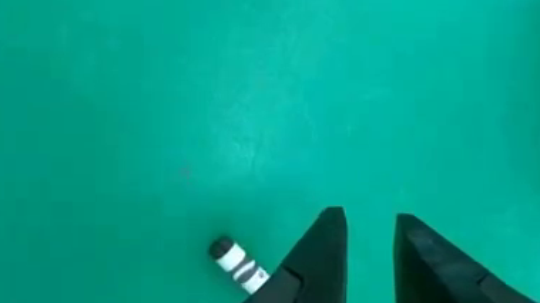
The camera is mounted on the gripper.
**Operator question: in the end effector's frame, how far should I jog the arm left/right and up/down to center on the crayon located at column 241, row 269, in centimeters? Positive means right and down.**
-4.6, 5.2

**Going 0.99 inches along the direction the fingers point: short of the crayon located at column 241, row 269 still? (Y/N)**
Y.

